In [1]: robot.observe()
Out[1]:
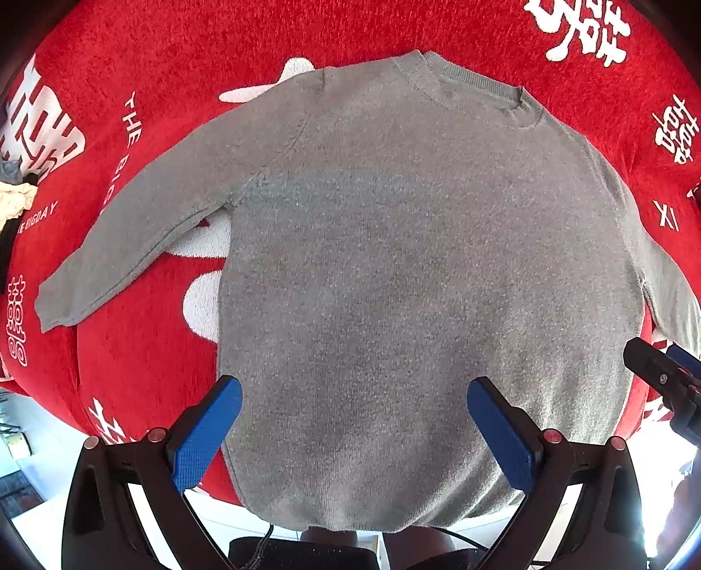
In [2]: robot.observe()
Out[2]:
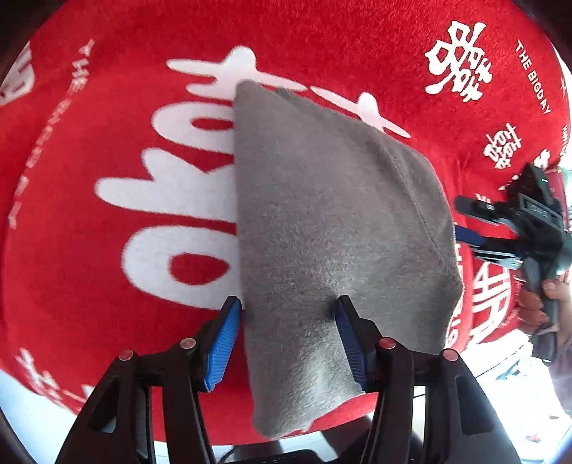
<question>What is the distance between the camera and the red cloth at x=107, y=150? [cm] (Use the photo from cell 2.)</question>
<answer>about 14.7 centimeters</answer>
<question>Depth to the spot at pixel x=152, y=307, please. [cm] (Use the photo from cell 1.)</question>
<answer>about 17.4 centimeters</answer>
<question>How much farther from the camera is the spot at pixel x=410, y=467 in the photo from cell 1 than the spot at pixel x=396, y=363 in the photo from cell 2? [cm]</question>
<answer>8.5 centimeters</answer>
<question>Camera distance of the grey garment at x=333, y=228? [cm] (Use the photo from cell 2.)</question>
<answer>about 13.9 centimeters</answer>
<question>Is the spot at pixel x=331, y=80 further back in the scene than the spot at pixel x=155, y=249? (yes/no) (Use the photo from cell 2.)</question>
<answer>yes</answer>
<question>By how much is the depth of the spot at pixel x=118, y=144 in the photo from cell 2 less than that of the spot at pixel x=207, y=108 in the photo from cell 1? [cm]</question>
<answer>7.0 centimeters</answer>
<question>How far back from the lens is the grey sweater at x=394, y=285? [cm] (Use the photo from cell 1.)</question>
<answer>about 16.7 centimeters</answer>
